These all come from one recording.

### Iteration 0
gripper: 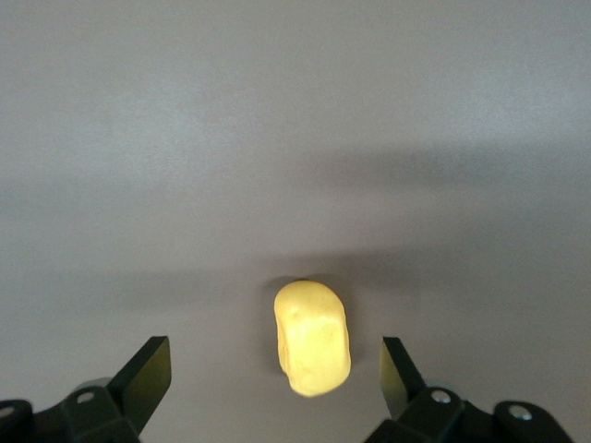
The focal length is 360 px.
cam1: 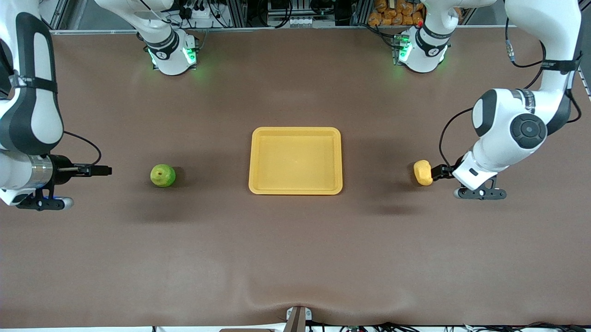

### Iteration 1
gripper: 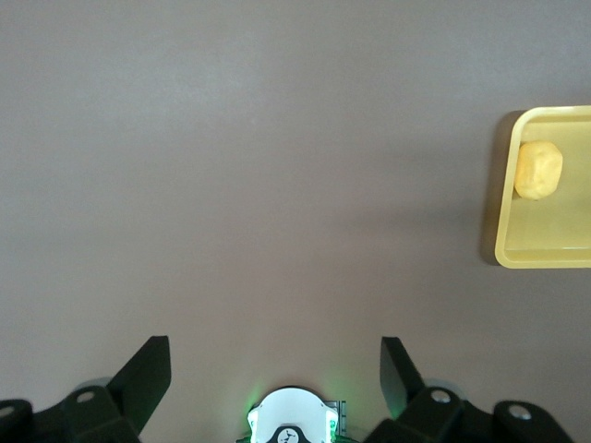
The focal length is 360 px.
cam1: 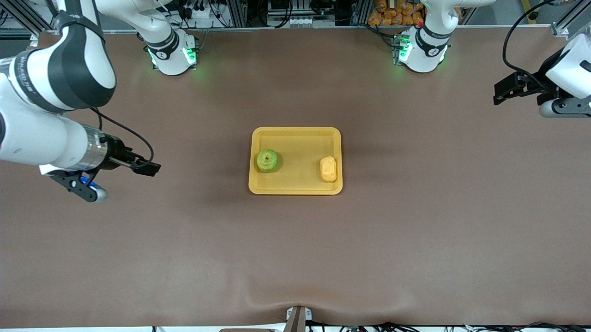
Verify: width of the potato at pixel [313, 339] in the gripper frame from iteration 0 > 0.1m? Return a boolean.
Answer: False
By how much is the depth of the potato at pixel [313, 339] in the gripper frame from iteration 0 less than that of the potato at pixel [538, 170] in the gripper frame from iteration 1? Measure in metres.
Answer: 0.299m
